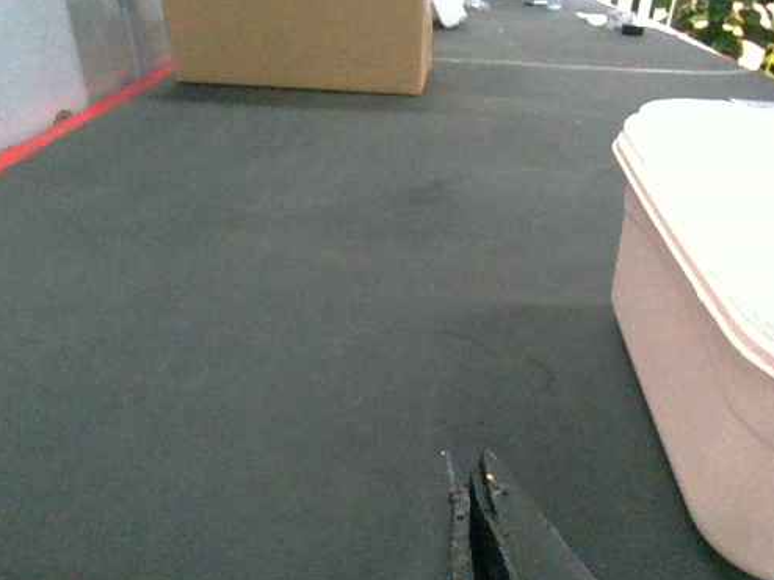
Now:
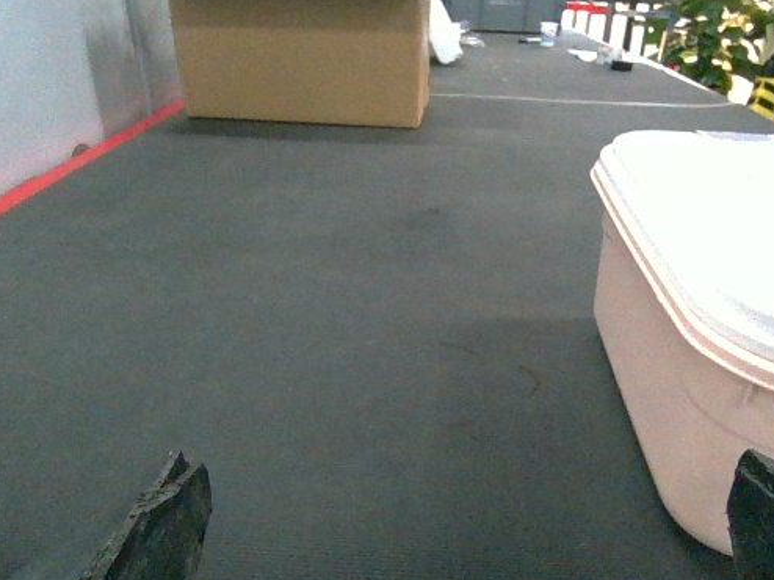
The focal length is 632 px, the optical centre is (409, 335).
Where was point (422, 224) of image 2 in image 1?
[424, 200]
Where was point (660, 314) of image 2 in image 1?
[696, 310]
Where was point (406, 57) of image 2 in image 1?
[408, 19]
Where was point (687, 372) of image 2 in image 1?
[729, 380]
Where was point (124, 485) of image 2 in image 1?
[95, 495]
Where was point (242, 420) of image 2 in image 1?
[226, 420]
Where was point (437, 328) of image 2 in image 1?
[441, 315]
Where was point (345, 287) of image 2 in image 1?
[341, 269]
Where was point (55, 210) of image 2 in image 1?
[33, 183]
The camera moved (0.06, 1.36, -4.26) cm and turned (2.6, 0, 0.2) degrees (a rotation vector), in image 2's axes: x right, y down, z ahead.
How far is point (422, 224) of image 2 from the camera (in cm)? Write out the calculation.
In image 1: (424, 200)
Lens distortion: small
Corrected for the turn = (424, 200) rotated by (-2.6, 0, -0.2) degrees = (423, 230)
Parallax in y = 230 - 224 = 6 px, too small to triangulate
Estimated depth ≈ 78.4 cm
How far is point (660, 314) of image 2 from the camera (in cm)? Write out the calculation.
In image 1: (696, 310)
Lens distortion: small
Corrected for the turn = (696, 310) rotated by (-2.6, 0, -0.2) degrees = (696, 338)
Parallax in x = 696 - 660 = 36 px
Pixels from centre = 696 - 409 = 287 px
Depth = (focal length · move right - pixels from centre · move ahead) / parallax = (632 · 0.06 - 287 · (-4.26)) / 36 = (37.92 - (-1222.62)) / 36 = 1260.54 / 36 = 35.0 cm
